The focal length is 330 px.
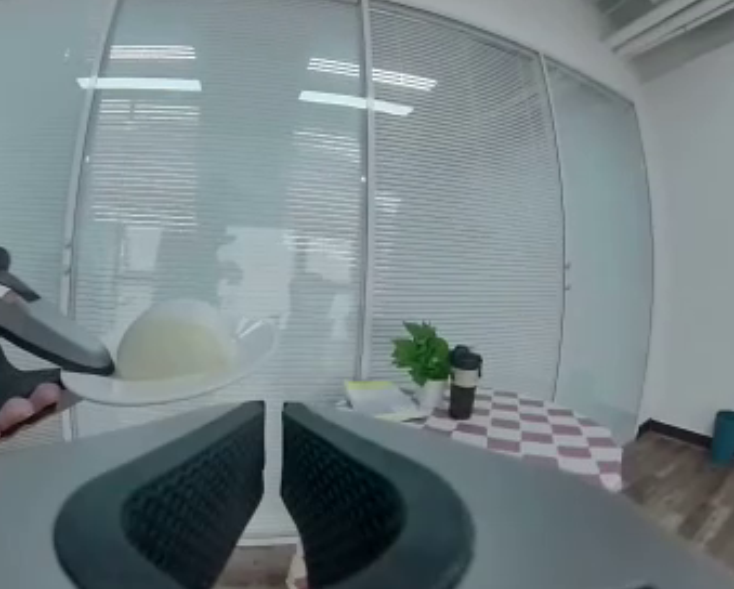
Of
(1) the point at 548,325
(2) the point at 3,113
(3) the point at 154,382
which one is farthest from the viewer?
(1) the point at 548,325

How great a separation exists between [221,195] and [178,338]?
95.1 centimetres

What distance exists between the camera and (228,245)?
1.00 meters

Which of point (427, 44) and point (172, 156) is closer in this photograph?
point (172, 156)

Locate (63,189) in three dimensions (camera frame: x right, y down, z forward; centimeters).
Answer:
(-100.1, -33.4, 75.1)

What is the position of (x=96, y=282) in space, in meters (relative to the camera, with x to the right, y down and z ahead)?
(-0.879, -0.014, 0.839)

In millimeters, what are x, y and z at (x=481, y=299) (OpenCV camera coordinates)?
(479, 28, 1396)

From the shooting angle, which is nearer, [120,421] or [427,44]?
[120,421]

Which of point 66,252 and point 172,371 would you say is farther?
point 66,252

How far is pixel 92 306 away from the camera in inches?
33.05

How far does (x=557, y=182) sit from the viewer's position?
5.127 feet

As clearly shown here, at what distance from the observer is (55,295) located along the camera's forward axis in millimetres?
774

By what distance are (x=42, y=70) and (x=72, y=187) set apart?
1.768 feet

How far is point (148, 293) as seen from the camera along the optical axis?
0.91 metres

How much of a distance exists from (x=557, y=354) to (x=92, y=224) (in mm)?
2075

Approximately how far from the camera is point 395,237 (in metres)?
1.23

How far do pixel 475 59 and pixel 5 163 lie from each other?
2.08 metres

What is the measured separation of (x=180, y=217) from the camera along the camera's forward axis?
3.063ft

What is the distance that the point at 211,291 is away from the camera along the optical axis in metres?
0.99

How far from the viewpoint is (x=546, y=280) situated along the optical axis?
1.54 meters

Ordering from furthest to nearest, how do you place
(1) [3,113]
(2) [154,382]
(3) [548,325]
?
(3) [548,325], (1) [3,113], (2) [154,382]

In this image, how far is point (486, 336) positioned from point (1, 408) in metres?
1.49

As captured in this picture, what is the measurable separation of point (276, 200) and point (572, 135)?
1647 mm
